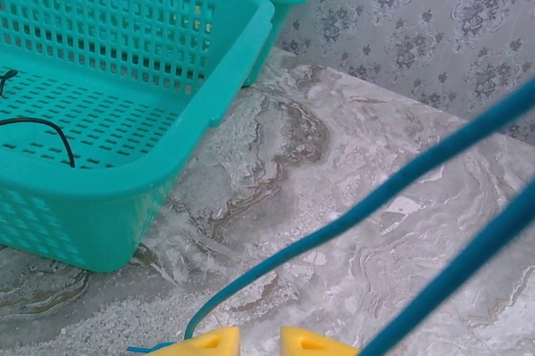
Q: Side offset from my fingertips to the teal basket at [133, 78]? Tell me briefly.
A: 4.7 inches to the left.
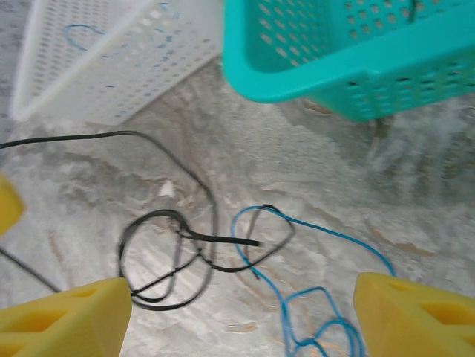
Q: Side offset from my fingertips to the teal basket at [368, 59]? Tell me briefly.
A: 1.7 inches to the right.
